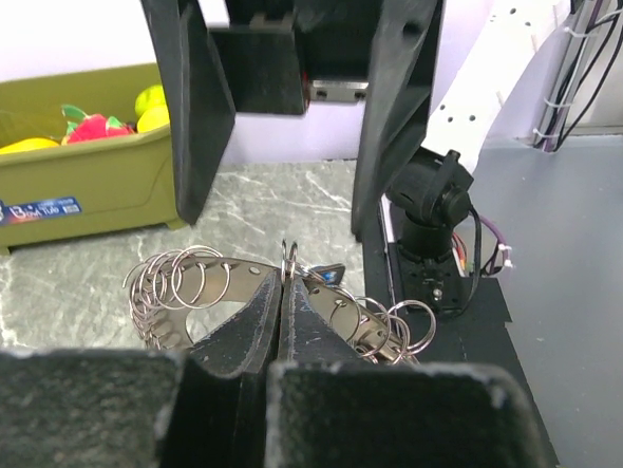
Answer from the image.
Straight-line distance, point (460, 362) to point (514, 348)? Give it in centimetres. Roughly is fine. I'd say 6 cm.
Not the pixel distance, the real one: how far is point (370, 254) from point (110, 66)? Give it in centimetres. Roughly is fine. It's about 54 cm.
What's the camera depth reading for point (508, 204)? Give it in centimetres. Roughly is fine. Close to 61 cm.
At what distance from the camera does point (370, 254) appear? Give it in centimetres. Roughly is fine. Its depth is about 56 cm.
